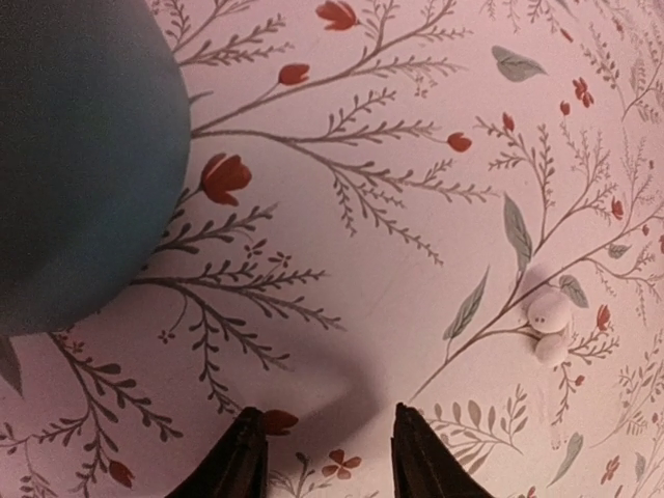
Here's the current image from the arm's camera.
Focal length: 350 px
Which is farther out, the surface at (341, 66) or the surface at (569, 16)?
surface at (569, 16)
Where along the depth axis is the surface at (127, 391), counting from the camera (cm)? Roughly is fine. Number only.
9
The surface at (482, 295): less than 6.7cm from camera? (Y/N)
N.
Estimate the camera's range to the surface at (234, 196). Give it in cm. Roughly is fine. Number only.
10
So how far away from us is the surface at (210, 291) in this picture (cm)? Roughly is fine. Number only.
10
